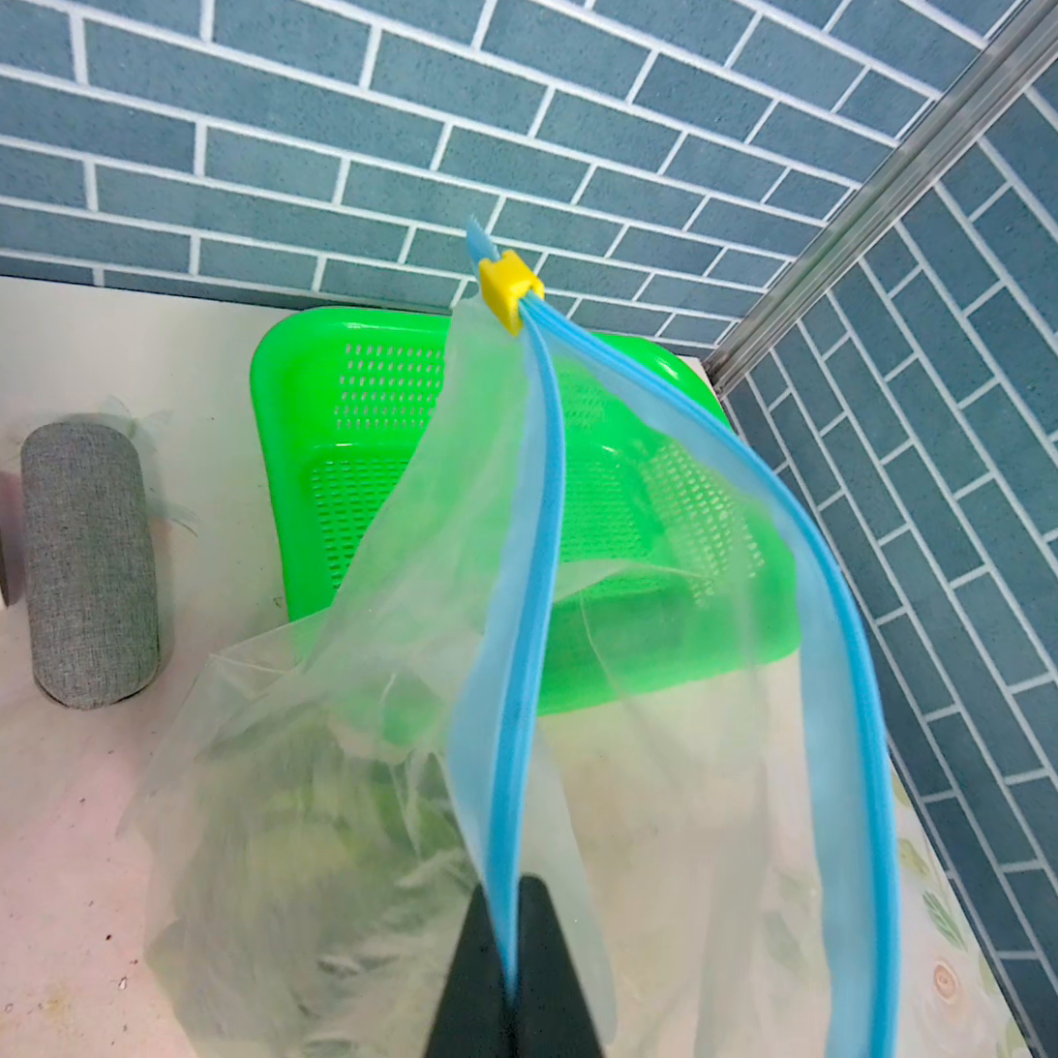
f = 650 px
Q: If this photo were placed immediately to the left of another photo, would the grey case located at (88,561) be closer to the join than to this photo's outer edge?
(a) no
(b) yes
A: a
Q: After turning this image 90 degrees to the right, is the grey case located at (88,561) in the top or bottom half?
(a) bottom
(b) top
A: b
